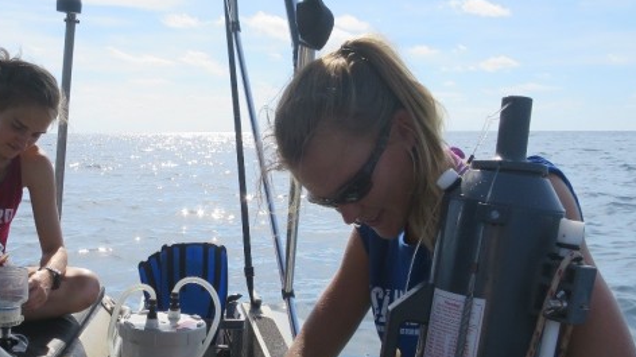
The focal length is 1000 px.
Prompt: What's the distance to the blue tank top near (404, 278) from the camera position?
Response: ~163cm

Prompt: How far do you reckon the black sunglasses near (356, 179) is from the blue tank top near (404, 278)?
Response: ~24cm

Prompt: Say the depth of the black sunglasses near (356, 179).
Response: ~147cm

